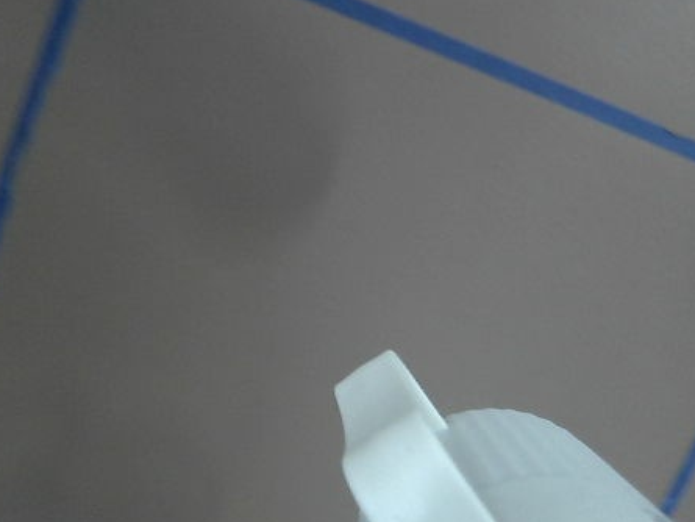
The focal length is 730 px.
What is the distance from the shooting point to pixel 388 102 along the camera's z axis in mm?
361

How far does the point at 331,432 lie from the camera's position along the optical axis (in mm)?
380

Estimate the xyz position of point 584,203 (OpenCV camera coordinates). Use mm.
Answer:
(123, -29, 382)

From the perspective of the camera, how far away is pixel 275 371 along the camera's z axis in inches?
14.62

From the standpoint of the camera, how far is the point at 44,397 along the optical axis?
1.171 feet

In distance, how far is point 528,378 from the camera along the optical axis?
1.284 ft

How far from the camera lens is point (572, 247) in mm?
384

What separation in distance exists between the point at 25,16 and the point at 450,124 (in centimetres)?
20.6

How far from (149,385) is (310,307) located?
0.091 m

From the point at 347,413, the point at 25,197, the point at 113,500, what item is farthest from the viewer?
the point at 113,500

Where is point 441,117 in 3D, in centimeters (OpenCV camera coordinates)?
(4.6, -7.1, 36.6)

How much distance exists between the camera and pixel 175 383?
0.365 m

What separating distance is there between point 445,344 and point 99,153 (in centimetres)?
19.8

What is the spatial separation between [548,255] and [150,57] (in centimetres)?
22.2

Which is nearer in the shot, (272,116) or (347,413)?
(347,413)

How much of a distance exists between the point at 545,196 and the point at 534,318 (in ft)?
0.210

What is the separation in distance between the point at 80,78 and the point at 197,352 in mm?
142

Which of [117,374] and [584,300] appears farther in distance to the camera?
[584,300]

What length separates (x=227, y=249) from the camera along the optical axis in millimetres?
360

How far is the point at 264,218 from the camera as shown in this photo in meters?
0.360

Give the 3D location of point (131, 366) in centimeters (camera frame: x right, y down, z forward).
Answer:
(-10.8, 5.3, 36.1)

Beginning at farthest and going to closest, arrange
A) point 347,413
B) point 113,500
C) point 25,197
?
point 113,500
point 25,197
point 347,413

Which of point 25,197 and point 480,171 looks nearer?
point 25,197
